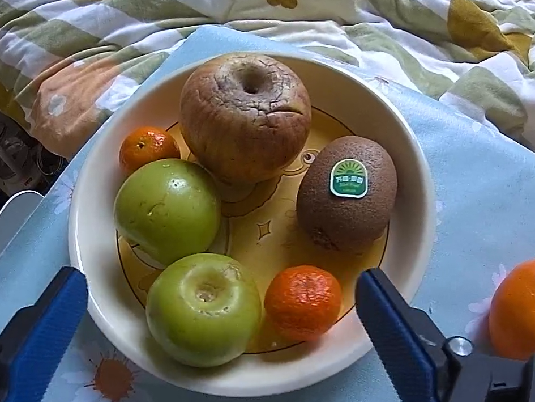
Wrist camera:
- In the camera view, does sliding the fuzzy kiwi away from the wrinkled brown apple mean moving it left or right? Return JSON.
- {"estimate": "right"}
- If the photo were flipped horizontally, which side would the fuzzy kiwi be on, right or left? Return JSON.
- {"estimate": "left"}
